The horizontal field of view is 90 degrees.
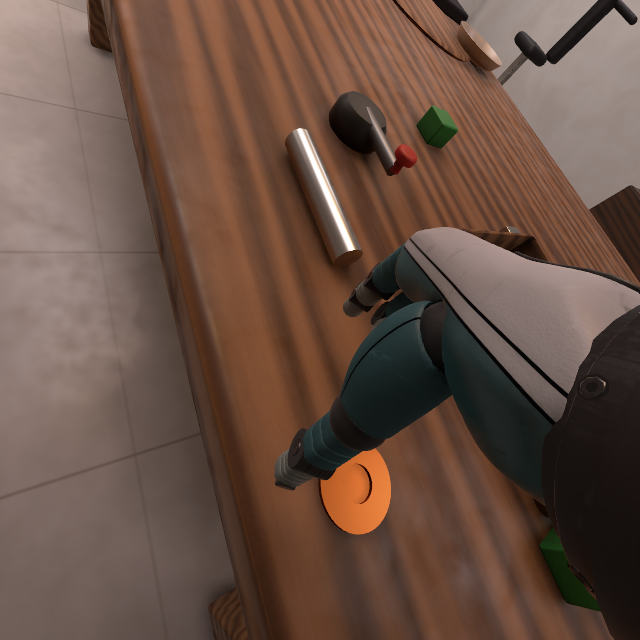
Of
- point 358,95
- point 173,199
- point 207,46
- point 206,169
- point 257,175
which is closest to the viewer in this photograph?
point 173,199

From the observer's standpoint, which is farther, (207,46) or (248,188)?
(207,46)

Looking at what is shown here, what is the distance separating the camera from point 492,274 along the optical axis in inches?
2.96

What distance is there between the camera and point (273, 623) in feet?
0.532

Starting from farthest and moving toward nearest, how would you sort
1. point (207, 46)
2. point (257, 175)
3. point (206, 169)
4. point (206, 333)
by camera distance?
1. point (207, 46)
2. point (257, 175)
3. point (206, 169)
4. point (206, 333)

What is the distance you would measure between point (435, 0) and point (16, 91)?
1421 mm

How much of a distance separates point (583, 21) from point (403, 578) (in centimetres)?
339.2

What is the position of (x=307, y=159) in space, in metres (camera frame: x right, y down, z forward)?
(-0.012, -0.150, 0.297)

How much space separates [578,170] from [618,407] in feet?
16.385

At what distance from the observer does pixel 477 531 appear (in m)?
0.245

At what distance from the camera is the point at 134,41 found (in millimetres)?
285

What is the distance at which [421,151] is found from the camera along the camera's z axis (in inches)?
19.81

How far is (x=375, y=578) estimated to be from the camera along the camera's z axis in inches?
7.57

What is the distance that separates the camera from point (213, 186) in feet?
0.848

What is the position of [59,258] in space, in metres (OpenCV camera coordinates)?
(-0.734, -0.173, 0.896)

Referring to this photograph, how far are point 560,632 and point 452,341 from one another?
12.93 inches

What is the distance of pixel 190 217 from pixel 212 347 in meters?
0.102

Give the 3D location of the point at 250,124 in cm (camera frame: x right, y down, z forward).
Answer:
(-6.9, -19.4, 31.6)

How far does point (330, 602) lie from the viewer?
17.5 centimetres

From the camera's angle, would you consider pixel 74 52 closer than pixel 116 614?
No

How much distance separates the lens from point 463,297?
0.077 metres

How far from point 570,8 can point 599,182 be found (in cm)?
198.1

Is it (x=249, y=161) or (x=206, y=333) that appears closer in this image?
(x=206, y=333)
